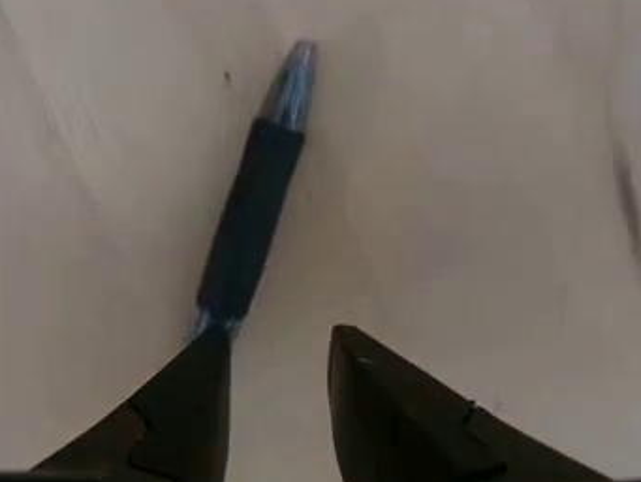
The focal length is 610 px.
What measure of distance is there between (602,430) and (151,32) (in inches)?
5.03

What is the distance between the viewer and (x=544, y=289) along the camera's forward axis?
135 mm

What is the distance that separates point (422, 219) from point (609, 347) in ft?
0.159

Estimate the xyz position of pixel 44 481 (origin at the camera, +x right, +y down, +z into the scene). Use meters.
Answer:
(-0.016, 0.014, 0.033)

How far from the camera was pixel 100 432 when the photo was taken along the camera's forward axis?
63 mm

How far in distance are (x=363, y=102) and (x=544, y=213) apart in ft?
0.141

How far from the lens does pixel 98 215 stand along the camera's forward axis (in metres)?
0.127

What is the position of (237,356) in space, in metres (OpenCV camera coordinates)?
(-0.019, 0.026, 0.134)

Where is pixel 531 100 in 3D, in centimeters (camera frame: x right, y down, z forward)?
(4.1, -2.7, 12.7)

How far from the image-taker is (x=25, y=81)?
12.1 cm

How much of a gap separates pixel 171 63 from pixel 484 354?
0.296 ft

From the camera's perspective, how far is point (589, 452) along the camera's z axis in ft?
0.467

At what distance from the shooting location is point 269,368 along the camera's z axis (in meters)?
0.135

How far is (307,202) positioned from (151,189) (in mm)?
33

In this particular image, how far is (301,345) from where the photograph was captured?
0.135 m

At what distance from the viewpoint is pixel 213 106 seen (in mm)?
124

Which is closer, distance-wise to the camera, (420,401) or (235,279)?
(420,401)

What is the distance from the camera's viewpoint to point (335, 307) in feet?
0.437

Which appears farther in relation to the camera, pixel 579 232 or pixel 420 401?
pixel 579 232

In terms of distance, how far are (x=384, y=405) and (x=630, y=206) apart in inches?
3.15

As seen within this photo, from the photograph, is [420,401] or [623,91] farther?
[623,91]
